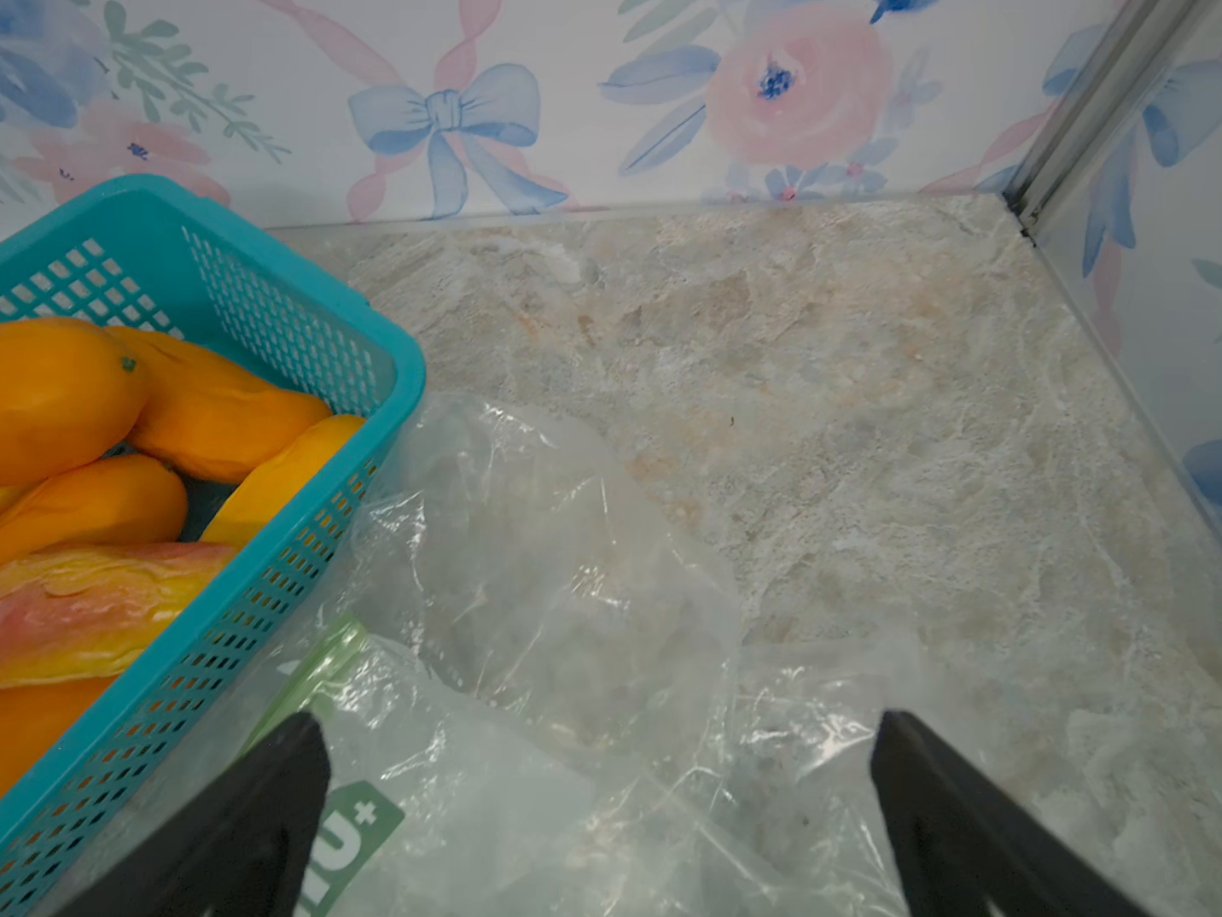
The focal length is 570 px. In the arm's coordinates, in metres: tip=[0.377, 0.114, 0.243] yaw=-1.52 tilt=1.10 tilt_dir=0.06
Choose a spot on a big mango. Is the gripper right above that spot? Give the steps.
Big mango: pixel (215, 418)
Where the gripper would land: (617, 823)
Gap right in the image ≈ -0.235 m
Gap up in the image ≈ 0.179 m
Image right, in the arm's axes = (cos(yaw), sin(yaw)) = (cos(-1.52), sin(-1.52)) = (0.051, -0.999)
Image up, in the arm's axes = (-sin(yaw), cos(yaw)) = (0.999, 0.051)
Move = gap right × image right + gap up × image up = -0.235 × (0.051, -0.999) + 0.179 × (0.999, 0.051) = (0.167, 0.244) m
Goal = tip + move = (0.377, 0.114) + (0.167, 0.244) = (0.544, 0.358) m
Distance to move = √(0.167² + 0.244²) = 0.296 m
Lined up (within 0.02 m)? 0.296 ≥ 0.02, so no
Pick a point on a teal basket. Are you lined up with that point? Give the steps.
Teal basket: pixel (142, 254)
Where the gripper would land: (617, 823)
Gap right in the image ≈ -0.302 m
Gap up in the image ≈ 0.275 m
Image right, in the arm's axes = (cos(yaw), sin(yaw)) = (cos(-1.52), sin(-1.52)) = (0.051, -0.999)
Image up, in the arm's axes = (-sin(yaw), cos(yaw)) = (0.999, 0.051)
Move = gap right × image right + gap up × image up = -0.302 × (0.051, -0.999) + 0.275 × (0.999, 0.051) = (0.259, 0.316) m
Goal = tip + move = (0.377, 0.114) + (0.259, 0.316) = (0.636, 0.430) m
Distance to move = √(0.259² + 0.316²) = 0.409 m
Lined up (within 0.02 m)? 0.409 ≥ 0.02, so no
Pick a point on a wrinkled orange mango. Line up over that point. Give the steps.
Wrinkled orange mango: pixel (56, 617)
Where the gripper would land: (617, 823)
Gap right in the image ≈ -0.238 m
Gap up in the image ≈ 0.061 m
Image right, in the arm's axes = (cos(yaw), sin(yaw)) = (cos(-1.52), sin(-1.52)) = (0.051, -0.999)
Image up, in the arm's axes = (-sin(yaw), cos(yaw)) = (0.999, 0.051)
Move = gap right × image right + gap up × image up = -0.238 × (0.051, -0.999) + 0.061 × (0.999, 0.051) = (0.049, 0.241) m
Goal = tip + move = (0.377, 0.114) + (0.049, 0.241) = (0.426, 0.355) m
Distance to move = √(0.049² + 0.241²) = 0.246 m
Lined up before the move (within 0.02 m)? 0.246 ≥ 0.02, so no
